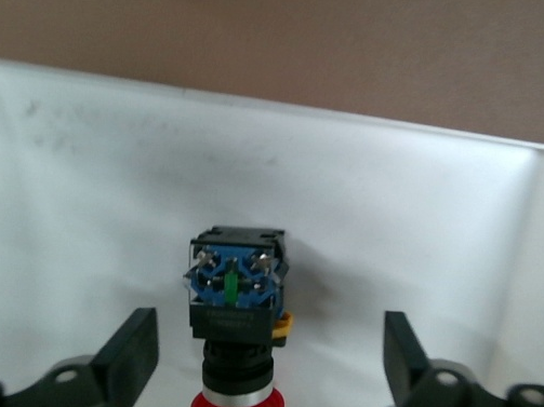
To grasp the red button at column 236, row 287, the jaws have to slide left.
